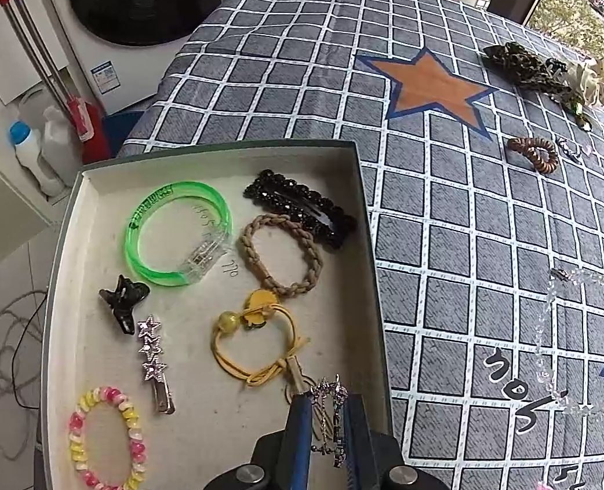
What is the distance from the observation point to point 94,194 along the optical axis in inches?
10.21

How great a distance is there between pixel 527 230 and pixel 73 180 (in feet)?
3.725

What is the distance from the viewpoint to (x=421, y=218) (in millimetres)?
263

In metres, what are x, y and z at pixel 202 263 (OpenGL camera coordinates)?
(-0.064, -0.010, -0.226)

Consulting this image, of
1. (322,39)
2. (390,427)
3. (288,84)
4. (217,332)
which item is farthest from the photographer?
(322,39)

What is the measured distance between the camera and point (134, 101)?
1.043 meters

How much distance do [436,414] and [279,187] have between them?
19.1cm

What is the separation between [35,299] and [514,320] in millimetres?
1080

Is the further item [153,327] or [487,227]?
[487,227]

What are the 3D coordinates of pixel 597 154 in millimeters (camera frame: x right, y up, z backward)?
(360, 137, -327)

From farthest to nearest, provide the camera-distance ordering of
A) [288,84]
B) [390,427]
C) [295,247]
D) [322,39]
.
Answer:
[322,39], [288,84], [295,247], [390,427]

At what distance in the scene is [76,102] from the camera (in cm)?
77.3

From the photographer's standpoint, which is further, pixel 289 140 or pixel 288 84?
pixel 288 84

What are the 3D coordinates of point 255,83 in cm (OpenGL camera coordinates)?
(-4.8, 16.3, -33.0)

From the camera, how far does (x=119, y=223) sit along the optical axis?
254 millimetres

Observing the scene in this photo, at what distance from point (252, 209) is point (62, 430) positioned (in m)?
0.205

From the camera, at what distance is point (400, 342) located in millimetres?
221

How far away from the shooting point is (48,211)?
2.971ft

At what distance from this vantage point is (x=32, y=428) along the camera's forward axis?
0.644 metres

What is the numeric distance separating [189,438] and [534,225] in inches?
12.45

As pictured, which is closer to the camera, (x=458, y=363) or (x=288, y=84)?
(x=458, y=363)

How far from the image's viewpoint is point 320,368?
0.209 m

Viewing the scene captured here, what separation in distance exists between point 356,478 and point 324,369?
0.136m
